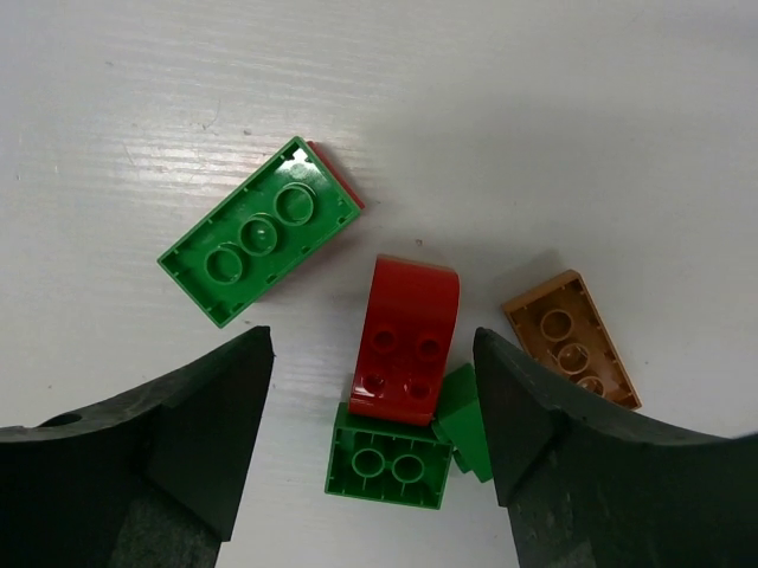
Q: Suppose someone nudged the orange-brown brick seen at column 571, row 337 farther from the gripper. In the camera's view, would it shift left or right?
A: Right.
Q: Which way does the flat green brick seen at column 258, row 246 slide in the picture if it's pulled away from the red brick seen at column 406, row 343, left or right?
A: Left.
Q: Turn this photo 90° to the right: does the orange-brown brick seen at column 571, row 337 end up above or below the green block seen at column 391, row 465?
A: Below.
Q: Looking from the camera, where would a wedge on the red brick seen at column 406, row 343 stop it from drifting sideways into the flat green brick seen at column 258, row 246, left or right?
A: Left.
